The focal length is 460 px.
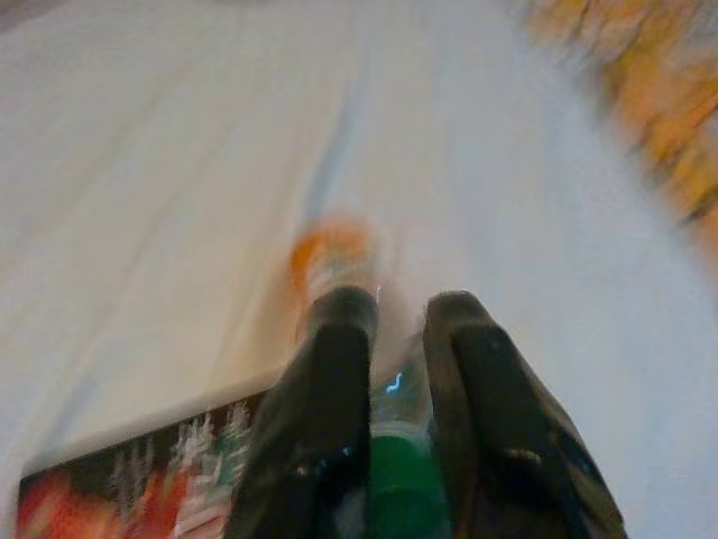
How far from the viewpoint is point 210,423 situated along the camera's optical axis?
220 millimetres

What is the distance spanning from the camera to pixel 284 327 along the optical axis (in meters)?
0.271

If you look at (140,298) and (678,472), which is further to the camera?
(140,298)

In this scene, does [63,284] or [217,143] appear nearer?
[63,284]

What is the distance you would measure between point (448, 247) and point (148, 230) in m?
0.223

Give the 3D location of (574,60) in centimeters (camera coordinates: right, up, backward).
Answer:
(26.1, 26.3, -54.7)

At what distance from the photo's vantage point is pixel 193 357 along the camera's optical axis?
0.257m

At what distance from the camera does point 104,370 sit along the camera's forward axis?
9.92 inches

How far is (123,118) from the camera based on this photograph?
46.3cm

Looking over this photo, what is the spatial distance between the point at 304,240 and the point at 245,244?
4.7 cm

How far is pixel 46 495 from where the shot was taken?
0.652ft

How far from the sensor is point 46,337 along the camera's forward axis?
0.268 meters

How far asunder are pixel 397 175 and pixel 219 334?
0.664 ft

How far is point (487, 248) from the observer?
1.057ft

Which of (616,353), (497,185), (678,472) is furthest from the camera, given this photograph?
(497,185)

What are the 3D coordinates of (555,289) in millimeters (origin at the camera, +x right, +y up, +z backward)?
(126, -10, -294)

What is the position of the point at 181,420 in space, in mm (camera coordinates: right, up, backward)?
(-90, -73, -223)

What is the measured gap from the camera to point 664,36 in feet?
1.933

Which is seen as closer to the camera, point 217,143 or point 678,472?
point 678,472

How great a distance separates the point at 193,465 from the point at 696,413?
0.830 feet

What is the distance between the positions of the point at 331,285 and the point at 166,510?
0.131 metres

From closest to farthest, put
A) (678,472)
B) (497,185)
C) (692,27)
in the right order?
1. (678,472)
2. (497,185)
3. (692,27)

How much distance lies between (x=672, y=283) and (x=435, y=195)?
176mm
